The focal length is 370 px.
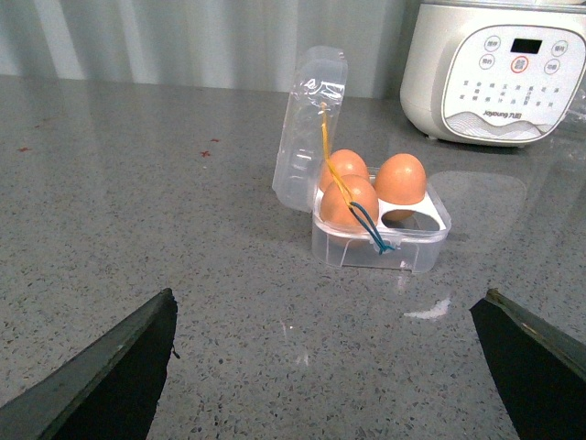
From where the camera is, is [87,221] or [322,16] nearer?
[87,221]

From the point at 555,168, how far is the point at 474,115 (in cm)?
12.3

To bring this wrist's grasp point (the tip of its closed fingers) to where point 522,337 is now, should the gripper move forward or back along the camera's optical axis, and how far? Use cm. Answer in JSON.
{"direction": "back", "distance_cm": 1.9}

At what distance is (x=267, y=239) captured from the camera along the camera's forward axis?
0.957 ft

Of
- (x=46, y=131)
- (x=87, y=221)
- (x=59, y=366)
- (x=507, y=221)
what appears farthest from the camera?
(x=46, y=131)

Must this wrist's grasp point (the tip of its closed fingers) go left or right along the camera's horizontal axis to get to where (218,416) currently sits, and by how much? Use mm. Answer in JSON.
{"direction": "left", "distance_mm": 44}

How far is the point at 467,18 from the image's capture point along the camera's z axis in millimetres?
415

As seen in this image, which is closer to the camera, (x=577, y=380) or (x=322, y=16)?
(x=577, y=380)

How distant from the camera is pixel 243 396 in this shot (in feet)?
0.589

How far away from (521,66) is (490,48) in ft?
0.141

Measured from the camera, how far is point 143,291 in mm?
236

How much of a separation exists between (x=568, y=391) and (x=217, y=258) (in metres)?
0.226

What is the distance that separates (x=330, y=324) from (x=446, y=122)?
35.6 cm

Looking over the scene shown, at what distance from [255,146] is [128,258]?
0.813ft

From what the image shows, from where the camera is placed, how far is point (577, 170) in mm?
457

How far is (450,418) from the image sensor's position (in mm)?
174

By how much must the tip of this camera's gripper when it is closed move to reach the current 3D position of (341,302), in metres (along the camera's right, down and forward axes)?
(0.023, 0.029, 0.135)

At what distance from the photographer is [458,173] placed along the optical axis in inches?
16.88

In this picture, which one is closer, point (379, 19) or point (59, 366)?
point (59, 366)

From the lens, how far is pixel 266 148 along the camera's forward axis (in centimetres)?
46.0

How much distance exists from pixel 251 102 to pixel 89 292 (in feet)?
1.682

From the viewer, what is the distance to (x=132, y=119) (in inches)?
21.21

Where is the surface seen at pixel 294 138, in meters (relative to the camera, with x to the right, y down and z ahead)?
(0.001, -0.061, 0.256)

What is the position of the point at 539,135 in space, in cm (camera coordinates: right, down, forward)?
(31.3, -11.4, 45.7)

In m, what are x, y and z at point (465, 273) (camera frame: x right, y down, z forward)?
(0.129, 0.036, 0.270)

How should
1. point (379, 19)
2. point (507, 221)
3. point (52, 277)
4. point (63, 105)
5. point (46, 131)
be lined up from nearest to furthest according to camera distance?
point (52, 277) → point (507, 221) → point (46, 131) → point (63, 105) → point (379, 19)

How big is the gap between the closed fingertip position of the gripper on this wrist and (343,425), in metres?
0.100
